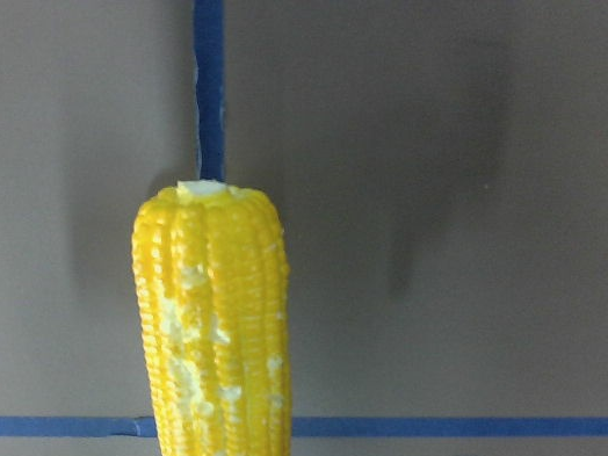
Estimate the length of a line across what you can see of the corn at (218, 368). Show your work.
True span ≈ 4.7 cm
Edge pixels: (148, 371), (288, 367)
Span in the image = √((288 − 148)² + (371 − 367)²) = 140 px
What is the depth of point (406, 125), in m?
0.193
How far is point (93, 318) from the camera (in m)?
0.214
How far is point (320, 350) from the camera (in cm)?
22.1
